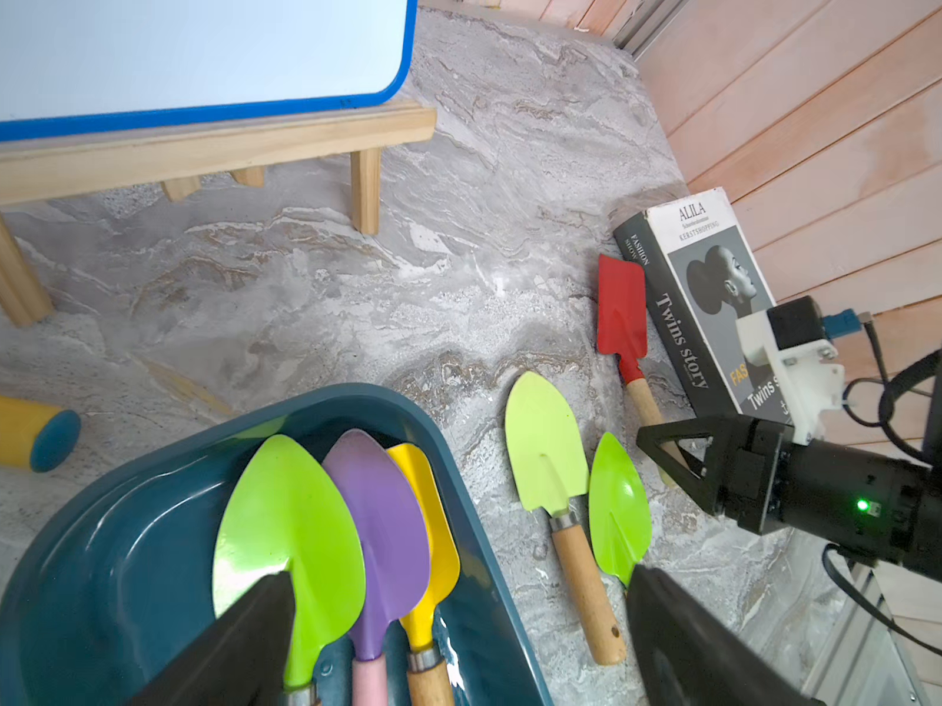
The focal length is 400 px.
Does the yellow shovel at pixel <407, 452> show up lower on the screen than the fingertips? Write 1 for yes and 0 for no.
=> 0
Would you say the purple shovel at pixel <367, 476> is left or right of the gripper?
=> left
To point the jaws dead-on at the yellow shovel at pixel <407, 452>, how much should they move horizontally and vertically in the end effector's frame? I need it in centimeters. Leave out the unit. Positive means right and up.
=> [-3.0, -5.2]
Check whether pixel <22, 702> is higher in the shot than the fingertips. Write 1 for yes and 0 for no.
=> 0
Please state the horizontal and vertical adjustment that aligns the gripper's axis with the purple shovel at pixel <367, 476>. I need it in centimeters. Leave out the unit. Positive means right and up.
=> [-5.0, -6.0]
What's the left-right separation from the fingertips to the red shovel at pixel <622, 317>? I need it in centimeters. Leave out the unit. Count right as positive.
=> +15.6
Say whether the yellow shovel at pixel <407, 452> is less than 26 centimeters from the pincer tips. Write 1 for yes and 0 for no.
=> 1
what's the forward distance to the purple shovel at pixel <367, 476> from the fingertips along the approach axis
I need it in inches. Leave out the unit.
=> 4.0
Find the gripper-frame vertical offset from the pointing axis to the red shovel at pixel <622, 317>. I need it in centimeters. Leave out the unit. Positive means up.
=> -4.9
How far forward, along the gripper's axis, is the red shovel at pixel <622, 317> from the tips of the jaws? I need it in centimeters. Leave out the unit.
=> 29.7
